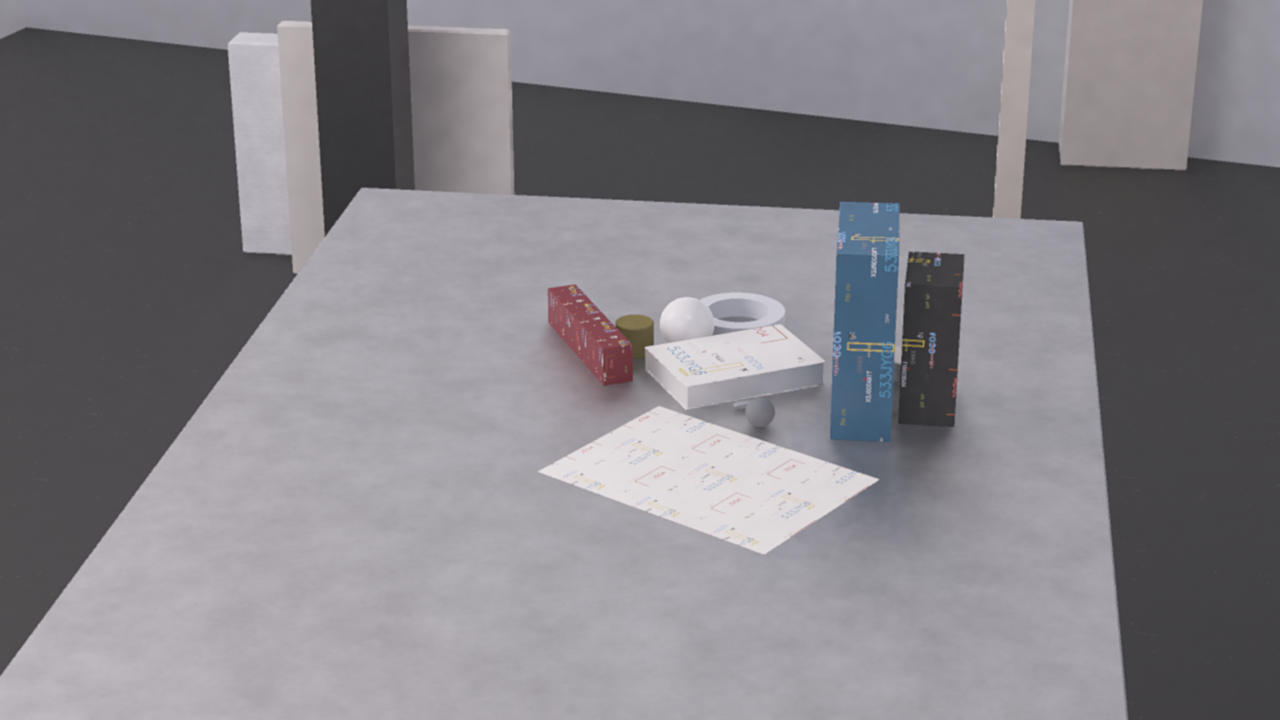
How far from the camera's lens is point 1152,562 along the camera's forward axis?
377.7 cm

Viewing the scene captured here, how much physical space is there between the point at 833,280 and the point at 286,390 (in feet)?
2.417

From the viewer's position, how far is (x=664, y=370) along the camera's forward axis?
2.689 metres

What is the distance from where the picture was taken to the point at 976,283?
9.797 ft

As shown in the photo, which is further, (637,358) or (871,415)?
(637,358)

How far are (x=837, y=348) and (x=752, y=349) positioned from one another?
0.706 ft

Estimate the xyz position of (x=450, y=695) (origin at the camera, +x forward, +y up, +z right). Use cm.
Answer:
(209.1, -30.0, -17.0)

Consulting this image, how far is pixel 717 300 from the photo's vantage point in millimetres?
2872

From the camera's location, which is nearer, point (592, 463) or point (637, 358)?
point (592, 463)

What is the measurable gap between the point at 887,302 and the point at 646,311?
481mm

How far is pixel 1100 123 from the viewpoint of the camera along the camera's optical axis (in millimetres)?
5501

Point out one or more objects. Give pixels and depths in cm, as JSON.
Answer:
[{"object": "box", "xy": [865, 321], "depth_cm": 250.7}, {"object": "book", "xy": [734, 366], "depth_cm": 267.8}]

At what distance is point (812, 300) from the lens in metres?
2.935

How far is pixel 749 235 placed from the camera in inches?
123.80

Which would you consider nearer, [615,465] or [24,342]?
[615,465]

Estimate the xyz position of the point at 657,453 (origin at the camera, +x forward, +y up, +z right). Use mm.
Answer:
(2537, -102, 19)

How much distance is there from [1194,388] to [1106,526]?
209.3 cm

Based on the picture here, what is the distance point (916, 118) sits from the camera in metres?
5.820
